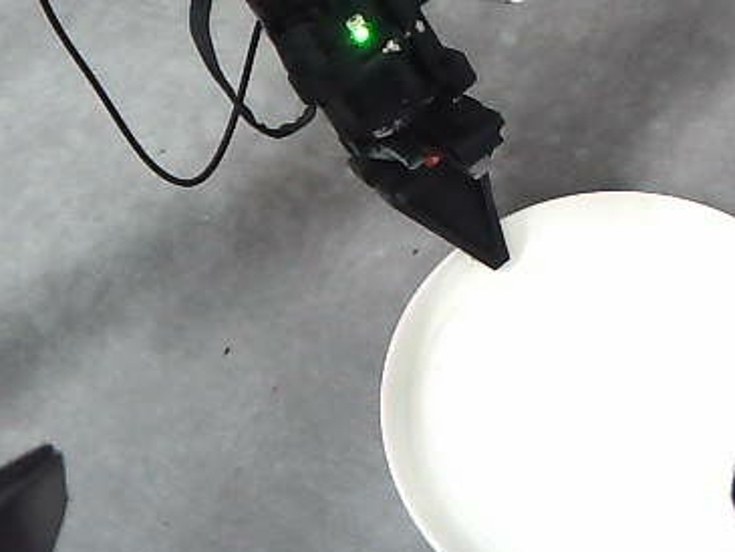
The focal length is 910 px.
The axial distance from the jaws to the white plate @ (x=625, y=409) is 26.4 cm.
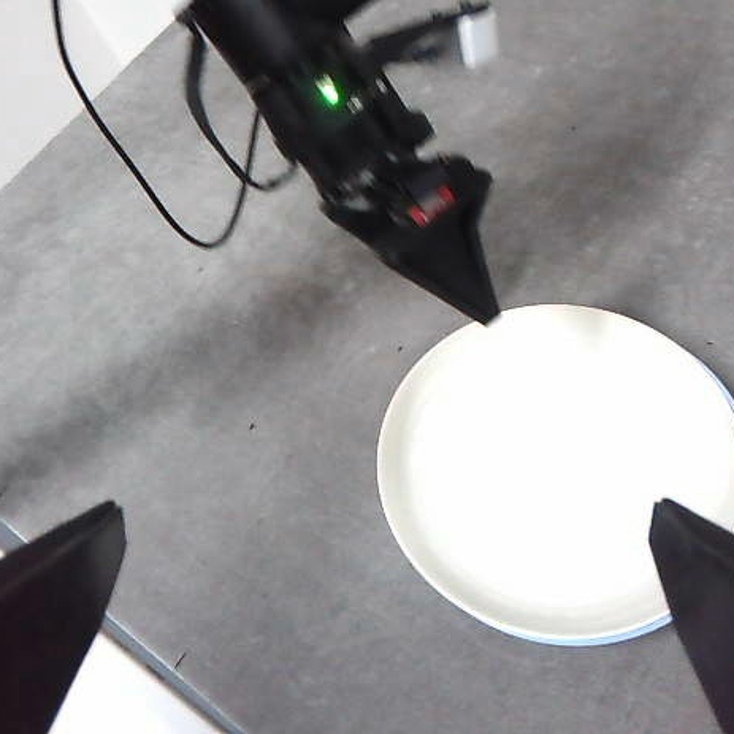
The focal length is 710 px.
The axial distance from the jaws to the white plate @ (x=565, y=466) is 26.7 cm.
